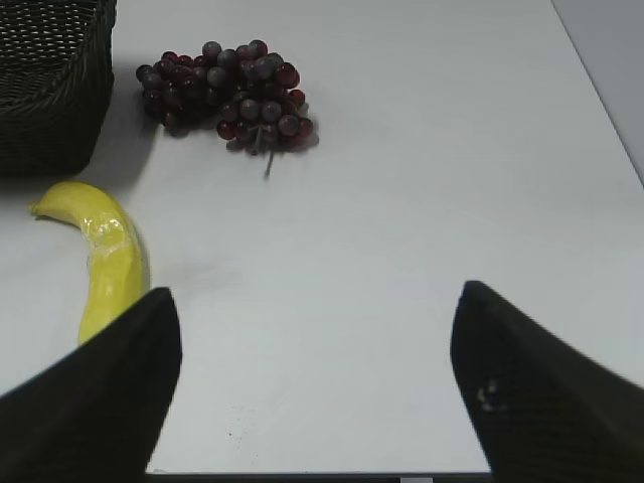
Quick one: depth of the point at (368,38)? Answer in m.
0.551 metres
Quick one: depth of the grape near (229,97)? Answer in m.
0.452 metres
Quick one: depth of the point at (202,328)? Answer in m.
0.348 metres
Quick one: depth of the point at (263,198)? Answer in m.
0.416 metres
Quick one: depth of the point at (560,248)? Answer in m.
0.380 metres
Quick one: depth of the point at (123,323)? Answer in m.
0.098 metres
